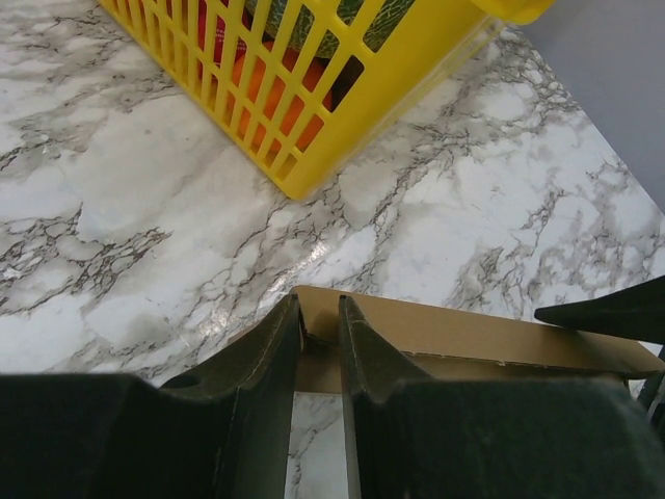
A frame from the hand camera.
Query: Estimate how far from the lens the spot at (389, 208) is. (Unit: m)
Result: 0.366 meters
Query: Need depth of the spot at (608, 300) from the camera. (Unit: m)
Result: 0.181 meters
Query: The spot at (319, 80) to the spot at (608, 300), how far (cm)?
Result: 17.7 centimeters
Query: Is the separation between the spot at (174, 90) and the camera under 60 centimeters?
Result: yep
